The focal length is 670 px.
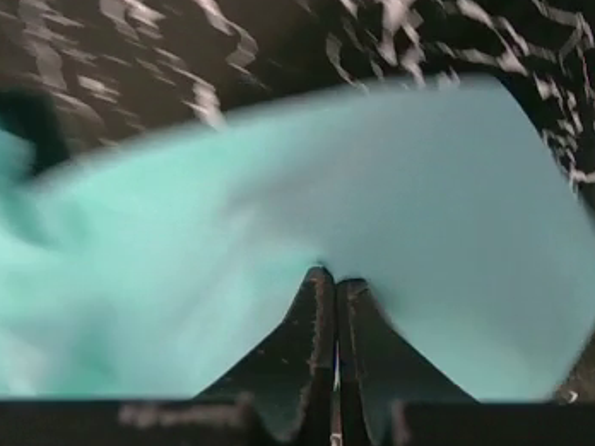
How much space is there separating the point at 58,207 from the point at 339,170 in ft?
0.507

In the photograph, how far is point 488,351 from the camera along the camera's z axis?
0.338 metres

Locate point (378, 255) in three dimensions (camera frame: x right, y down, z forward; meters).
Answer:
(0.042, 0.017, 0.347)

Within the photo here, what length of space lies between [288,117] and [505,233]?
0.422 ft

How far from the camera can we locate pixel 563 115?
31.0 centimetres

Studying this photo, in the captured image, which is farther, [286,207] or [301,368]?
[286,207]

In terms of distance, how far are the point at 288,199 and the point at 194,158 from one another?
0.056 m

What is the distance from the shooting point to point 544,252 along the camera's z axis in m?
0.321

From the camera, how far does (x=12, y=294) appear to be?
42.1cm

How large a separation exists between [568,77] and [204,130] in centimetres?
19.7

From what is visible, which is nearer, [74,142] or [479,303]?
[479,303]

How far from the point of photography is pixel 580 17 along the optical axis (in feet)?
0.983

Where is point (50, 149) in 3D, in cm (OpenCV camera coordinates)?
(-15.9, -4.8, 44.2)

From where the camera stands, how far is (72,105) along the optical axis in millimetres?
430

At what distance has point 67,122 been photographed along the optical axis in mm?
433

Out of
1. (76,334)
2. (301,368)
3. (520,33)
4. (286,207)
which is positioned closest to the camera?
(301,368)

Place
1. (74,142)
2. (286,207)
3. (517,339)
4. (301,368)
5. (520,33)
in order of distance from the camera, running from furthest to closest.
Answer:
(74,142) > (286,207) > (517,339) > (520,33) > (301,368)

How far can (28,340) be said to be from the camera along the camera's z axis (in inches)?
16.76

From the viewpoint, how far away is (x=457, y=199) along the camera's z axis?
0.333 m

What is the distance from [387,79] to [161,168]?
12.9 cm

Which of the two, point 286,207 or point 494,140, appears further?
point 286,207

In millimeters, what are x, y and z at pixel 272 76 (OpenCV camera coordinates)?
(-13, -81, 369)

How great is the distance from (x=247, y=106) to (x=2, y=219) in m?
0.159
